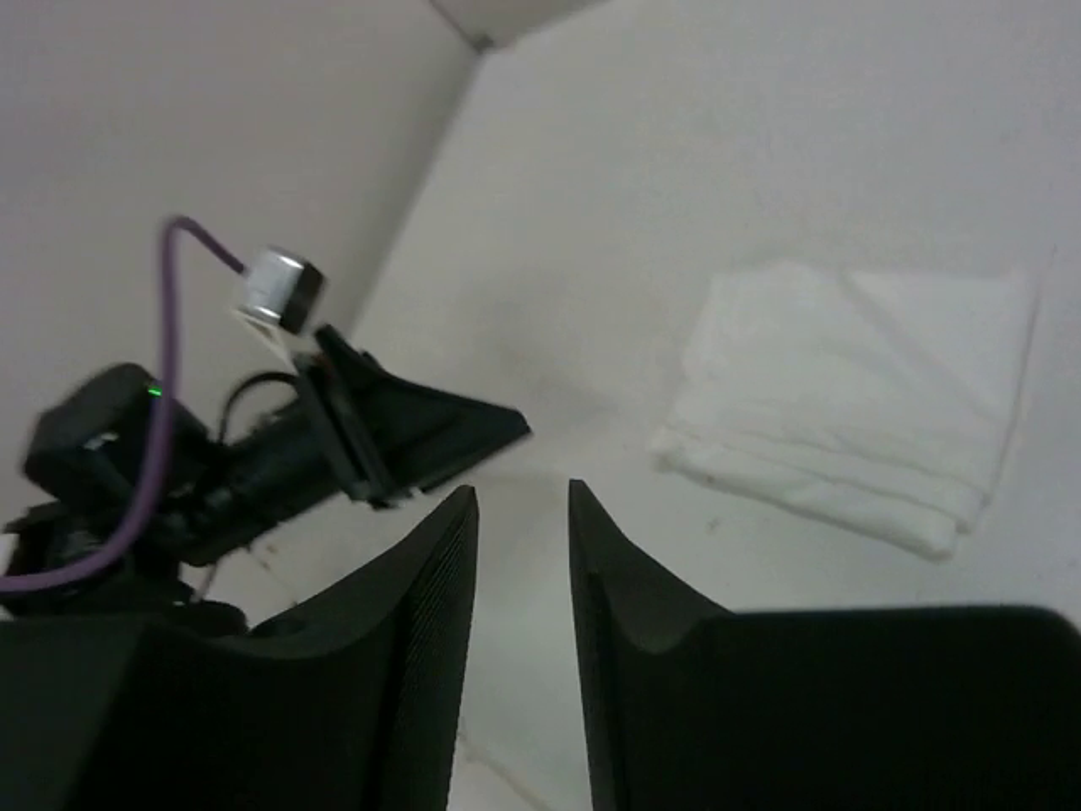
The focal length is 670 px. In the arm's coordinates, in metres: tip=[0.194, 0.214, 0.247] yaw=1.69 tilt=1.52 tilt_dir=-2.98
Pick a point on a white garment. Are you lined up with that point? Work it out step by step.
White garment: pixel (847, 397)
Going straight down, the gripper lands at: (883, 684)
Offset right in the picture ≈ 0.026 m, after correcting for the viewing angle (in raw pixels, the point is left of the landing spot)
Offset up in the picture ≈ 0.137 m
Picture right, in the arm's axes = (cos(yaw), sin(yaw)) = (cos(1.69), sin(1.69)) = (-0.119, 0.993)
Picture up, in the arm's axes = (-sin(yaw), cos(yaw)) = (-0.993, -0.119)
Move = offset right · picture right + offset up · picture up = 0.026 · (-0.119, 0.993) + 0.137 · (-0.993, -0.119) = (-0.139, 0.010) m
Target = tip + move = (0.194, 0.214) + (-0.139, 0.010) = (0.055, 0.224) m
Length of the move = √((-0.139)² + 0.010²) = 0.139 m
Lined up (within 0.02 m)? 0.139 ≥ 0.02, so no
